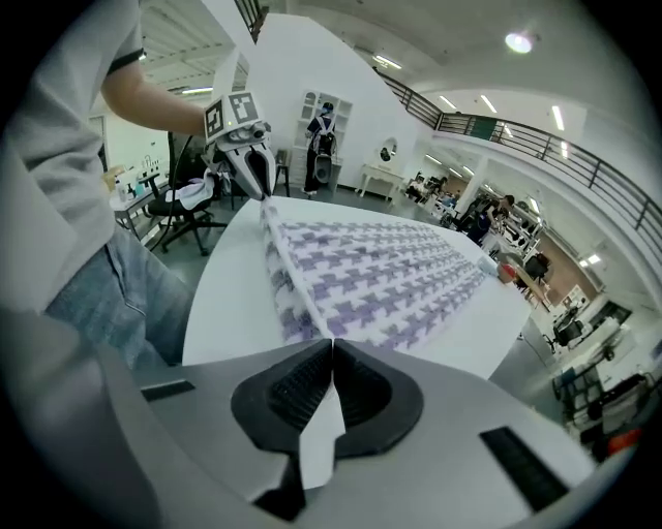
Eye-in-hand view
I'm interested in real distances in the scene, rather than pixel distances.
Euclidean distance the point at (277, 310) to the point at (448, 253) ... 555 mm
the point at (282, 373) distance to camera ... 62 mm
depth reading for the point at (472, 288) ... 348 mm
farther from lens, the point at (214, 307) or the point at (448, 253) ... The point at (448, 253)
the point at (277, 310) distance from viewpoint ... 187 mm
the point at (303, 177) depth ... 2778 mm
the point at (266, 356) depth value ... 75 mm
